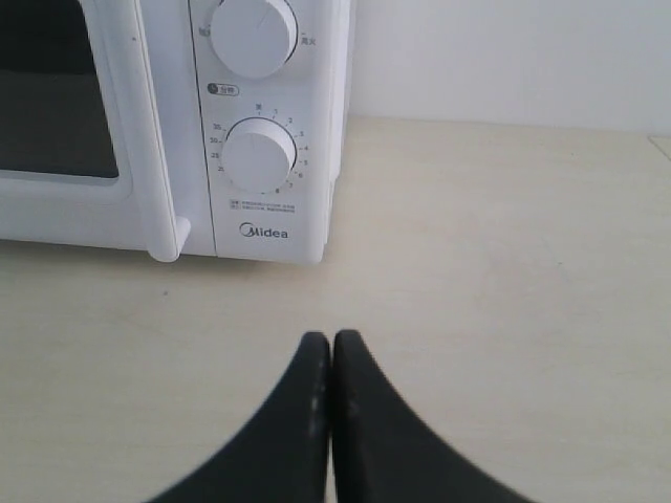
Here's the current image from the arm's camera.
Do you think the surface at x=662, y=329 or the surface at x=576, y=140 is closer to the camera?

the surface at x=662, y=329

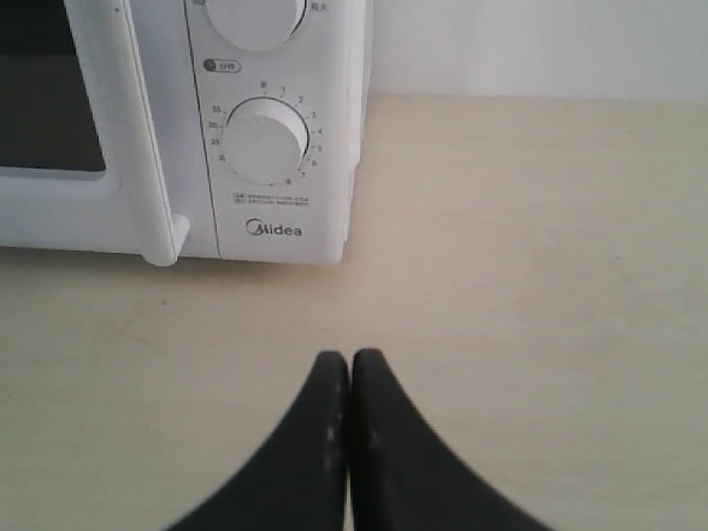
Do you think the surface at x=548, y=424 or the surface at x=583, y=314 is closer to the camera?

the surface at x=548, y=424

